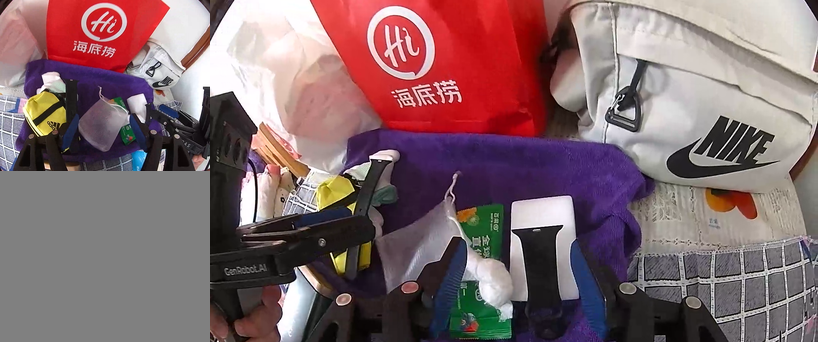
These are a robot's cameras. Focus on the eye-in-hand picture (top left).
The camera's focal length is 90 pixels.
[request] How far does the camera sit from the green sachet @ (127, 134) (millimeters)?
[reply] 191
[request] what is distance of the red paper bag @ (100, 29) to the camera
(Unit: millimeters)
[reply] 146
[request] How far is the black strap @ (72, 98) from me, looking through this camera (millimeters)?
[reply] 144
